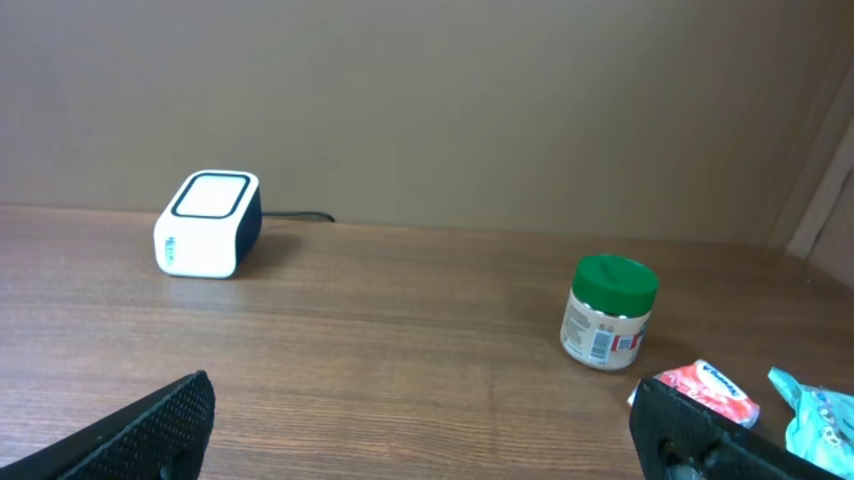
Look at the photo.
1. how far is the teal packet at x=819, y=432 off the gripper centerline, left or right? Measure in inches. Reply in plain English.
Centering the tool tip on the teal packet at x=819, y=432 calls for a sideways translation of 10.7 in right.
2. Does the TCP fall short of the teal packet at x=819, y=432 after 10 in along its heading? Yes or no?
No
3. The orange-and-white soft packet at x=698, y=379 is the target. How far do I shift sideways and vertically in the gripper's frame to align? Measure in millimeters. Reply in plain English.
In gripper coordinates, pointing the fingers straight at the orange-and-white soft packet at x=698, y=379 calls for a shift of 211 mm right and 164 mm down.
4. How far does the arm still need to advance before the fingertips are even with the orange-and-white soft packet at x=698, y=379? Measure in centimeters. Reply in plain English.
The along-axis distance from the fingertips to the orange-and-white soft packet at x=698, y=379 works out to 18.5 cm.
